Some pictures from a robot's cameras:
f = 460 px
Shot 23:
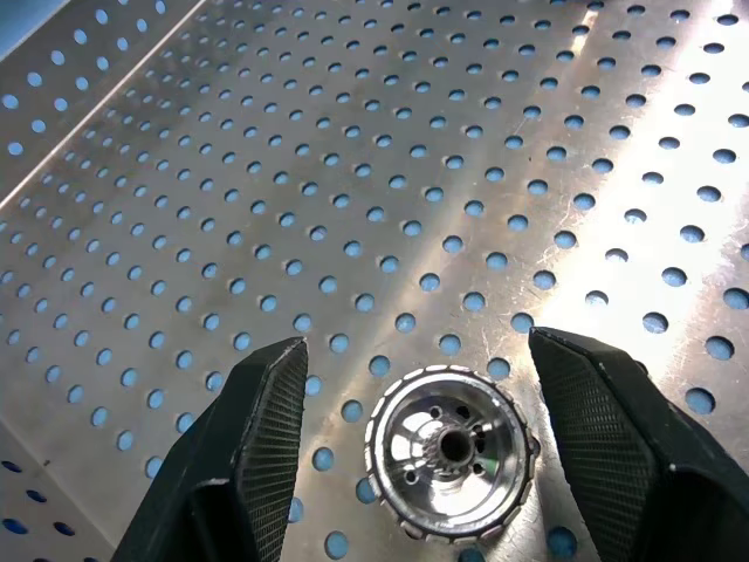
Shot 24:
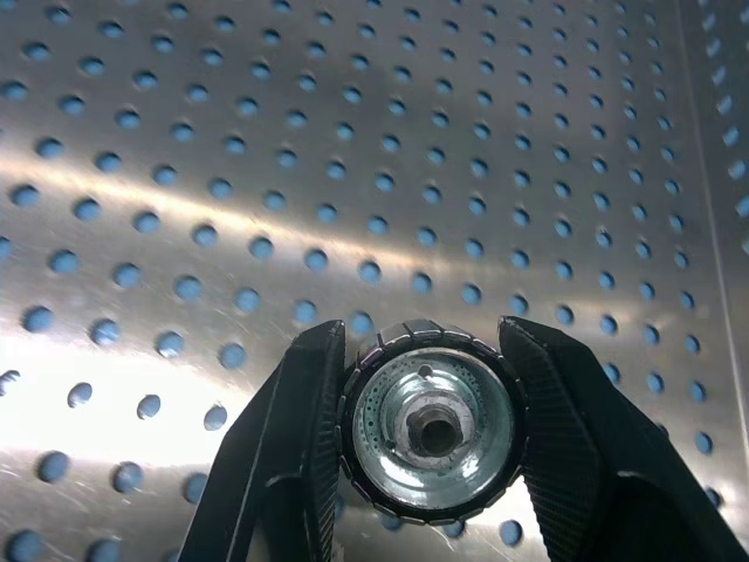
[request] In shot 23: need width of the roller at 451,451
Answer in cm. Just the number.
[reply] 3.9
